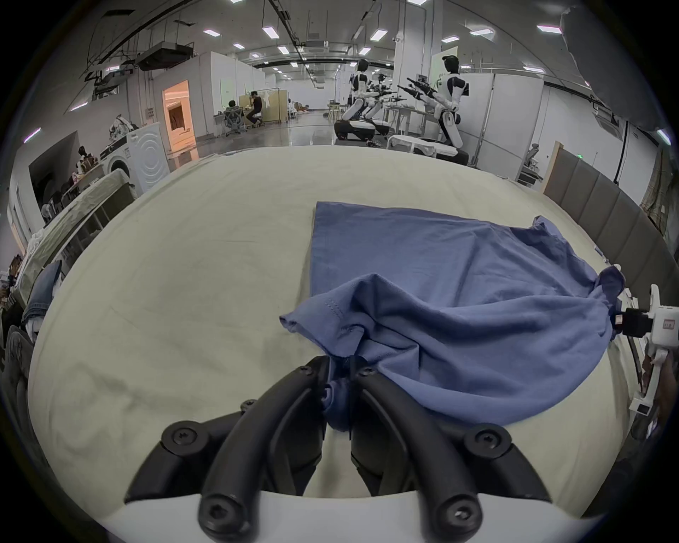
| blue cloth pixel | (440, 311) |
